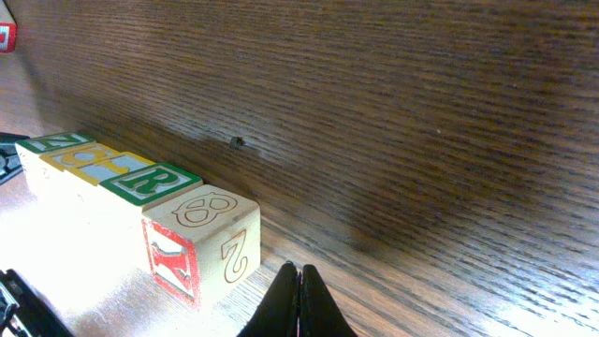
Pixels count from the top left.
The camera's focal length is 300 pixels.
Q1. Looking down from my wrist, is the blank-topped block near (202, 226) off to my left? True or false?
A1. True.

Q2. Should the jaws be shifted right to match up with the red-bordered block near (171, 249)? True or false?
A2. False.

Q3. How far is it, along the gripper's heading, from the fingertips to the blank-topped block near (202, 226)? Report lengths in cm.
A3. 1.0 centimetres.

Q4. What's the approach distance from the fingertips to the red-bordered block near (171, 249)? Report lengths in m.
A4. 0.007 metres.

